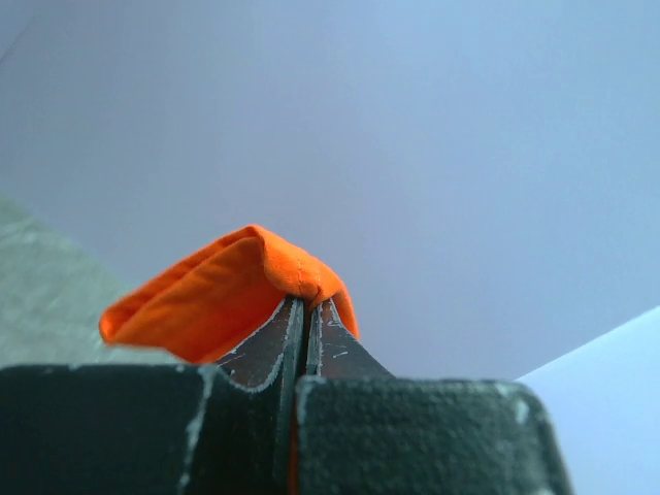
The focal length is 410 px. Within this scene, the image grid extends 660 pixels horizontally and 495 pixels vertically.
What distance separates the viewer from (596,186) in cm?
70.5

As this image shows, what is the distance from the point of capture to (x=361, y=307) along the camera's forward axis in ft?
2.817

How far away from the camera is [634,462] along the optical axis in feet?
2.440

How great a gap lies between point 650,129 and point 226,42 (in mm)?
684

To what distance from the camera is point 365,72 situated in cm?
60.6

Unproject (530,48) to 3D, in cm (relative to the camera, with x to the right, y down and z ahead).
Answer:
(29.7, -29.6, 58.7)

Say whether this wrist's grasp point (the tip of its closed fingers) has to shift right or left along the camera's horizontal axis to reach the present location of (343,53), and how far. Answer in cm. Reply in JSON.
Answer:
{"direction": "right", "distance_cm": 2.9}

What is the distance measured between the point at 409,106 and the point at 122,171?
0.492 m

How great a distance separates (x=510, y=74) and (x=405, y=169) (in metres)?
0.211

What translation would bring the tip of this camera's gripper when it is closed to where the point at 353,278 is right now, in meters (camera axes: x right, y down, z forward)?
(0.056, 0.040, 0.667)

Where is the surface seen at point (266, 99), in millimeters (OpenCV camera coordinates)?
(-96, -234, 625)

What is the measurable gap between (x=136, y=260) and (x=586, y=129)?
32.90 inches

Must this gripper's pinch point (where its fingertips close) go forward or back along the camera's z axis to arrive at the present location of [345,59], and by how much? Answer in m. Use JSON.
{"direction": "forward", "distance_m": 0.446}

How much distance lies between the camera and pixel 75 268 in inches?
27.39

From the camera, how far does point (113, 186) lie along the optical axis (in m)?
0.701

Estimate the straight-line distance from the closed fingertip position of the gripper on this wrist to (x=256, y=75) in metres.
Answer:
0.546

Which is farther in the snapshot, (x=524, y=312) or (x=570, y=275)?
(x=524, y=312)

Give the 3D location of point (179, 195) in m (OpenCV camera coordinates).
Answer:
(-0.263, -0.097, 0.712)

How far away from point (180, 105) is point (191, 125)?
33 mm

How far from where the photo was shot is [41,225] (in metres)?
0.688

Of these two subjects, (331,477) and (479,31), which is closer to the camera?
(331,477)

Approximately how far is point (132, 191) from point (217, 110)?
0.714 feet

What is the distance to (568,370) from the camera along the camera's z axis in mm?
924

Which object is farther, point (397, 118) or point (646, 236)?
point (646, 236)

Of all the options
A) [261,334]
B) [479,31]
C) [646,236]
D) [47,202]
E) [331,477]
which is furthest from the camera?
[646,236]

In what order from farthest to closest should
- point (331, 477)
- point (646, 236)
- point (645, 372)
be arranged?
point (645, 372) > point (646, 236) > point (331, 477)

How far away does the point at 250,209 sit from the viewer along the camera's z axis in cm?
72.9
